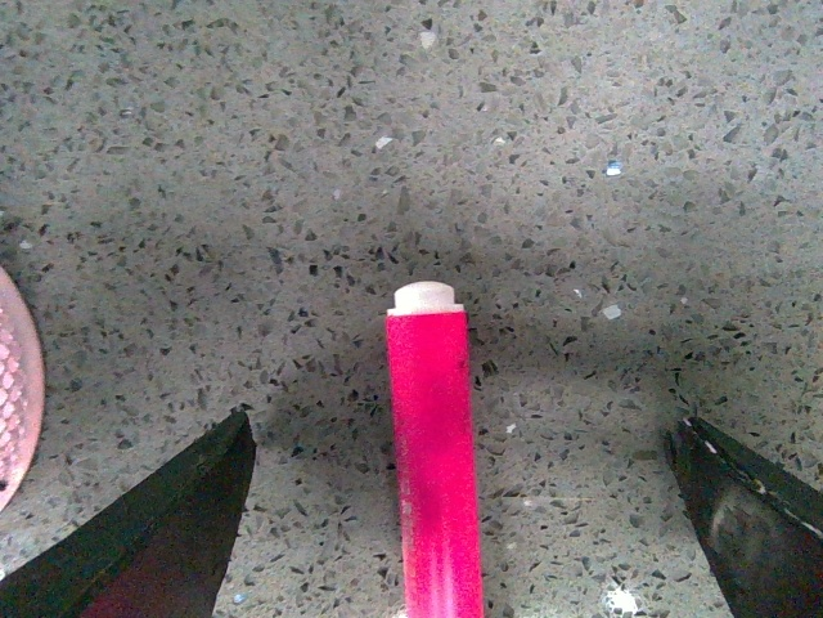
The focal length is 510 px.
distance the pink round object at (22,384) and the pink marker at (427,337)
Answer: About 8.9 centimetres
